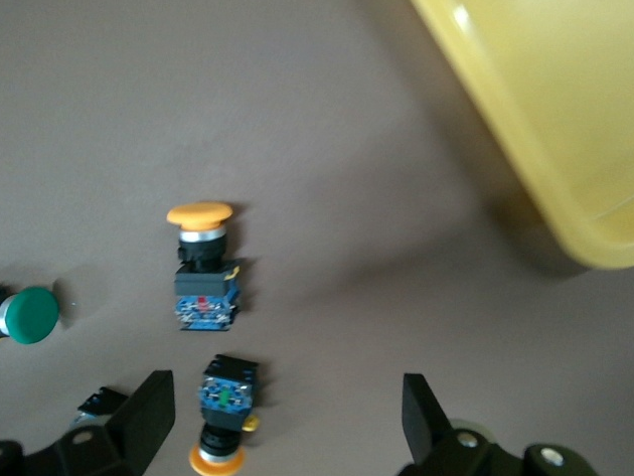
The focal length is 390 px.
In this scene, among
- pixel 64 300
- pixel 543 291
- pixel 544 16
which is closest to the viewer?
pixel 544 16

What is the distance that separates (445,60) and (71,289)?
0.976ft

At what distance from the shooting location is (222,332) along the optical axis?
0.926 feet

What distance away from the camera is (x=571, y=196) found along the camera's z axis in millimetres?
214

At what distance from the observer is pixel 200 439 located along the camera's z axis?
27.8 cm

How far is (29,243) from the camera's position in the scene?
0.906ft

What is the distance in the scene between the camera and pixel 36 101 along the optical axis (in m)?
0.254

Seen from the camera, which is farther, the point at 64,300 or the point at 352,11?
the point at 64,300

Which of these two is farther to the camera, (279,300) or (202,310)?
(279,300)

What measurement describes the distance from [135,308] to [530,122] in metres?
0.293

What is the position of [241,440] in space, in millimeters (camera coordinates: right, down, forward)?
(-59, 158, 301)

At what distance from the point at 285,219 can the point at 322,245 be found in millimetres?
30

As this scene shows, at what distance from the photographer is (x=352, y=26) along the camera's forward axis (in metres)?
0.231

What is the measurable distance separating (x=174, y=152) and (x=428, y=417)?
0.218 metres

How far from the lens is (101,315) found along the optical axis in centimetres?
28.5

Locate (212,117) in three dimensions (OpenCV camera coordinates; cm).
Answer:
(-6.7, -7.7, 24.9)

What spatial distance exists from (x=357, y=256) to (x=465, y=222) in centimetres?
7.3

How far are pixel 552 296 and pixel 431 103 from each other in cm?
15.1

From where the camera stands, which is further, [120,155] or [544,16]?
[120,155]

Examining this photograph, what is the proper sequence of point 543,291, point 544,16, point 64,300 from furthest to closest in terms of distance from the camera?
point 64,300 > point 543,291 > point 544,16

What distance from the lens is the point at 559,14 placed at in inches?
8.73

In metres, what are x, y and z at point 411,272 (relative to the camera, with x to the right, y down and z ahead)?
(0.063, 0.023, 0.262)

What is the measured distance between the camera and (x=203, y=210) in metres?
0.236
